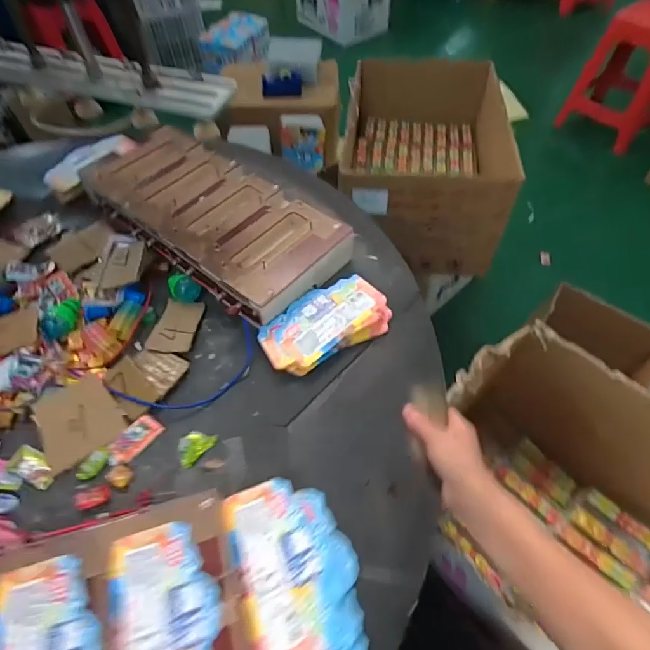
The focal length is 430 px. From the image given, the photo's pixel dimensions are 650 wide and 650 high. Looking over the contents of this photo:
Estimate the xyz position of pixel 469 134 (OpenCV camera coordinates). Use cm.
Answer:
(47.9, -63.1, 143.3)

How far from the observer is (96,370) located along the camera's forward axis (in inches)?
21.01

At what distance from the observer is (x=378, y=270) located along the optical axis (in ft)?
2.071

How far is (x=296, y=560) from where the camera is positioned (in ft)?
1.281

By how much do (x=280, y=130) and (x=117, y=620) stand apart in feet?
5.945

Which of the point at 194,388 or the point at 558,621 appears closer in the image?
the point at 558,621

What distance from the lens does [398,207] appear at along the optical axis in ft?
3.395

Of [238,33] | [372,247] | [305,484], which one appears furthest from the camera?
[238,33]

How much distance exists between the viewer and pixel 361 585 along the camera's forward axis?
401 millimetres

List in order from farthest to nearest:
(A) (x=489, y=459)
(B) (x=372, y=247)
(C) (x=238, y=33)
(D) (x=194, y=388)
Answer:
(C) (x=238, y=33) → (A) (x=489, y=459) → (B) (x=372, y=247) → (D) (x=194, y=388)

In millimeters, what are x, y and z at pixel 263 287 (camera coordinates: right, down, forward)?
(-78, -48, 552)

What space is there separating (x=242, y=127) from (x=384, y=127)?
729 millimetres

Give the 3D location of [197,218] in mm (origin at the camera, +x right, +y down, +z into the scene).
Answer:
(-188, -156, 636)

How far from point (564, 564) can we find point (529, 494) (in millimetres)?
459

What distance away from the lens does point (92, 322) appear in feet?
1.849

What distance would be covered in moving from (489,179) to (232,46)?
192.0 centimetres

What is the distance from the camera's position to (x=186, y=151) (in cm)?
72.3

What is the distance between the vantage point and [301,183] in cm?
72.7

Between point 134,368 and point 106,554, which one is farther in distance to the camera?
point 134,368

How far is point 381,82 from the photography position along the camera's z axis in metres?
1.457

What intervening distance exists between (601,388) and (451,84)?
1.168 m

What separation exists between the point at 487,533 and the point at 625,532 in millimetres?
529

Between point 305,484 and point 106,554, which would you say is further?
point 305,484
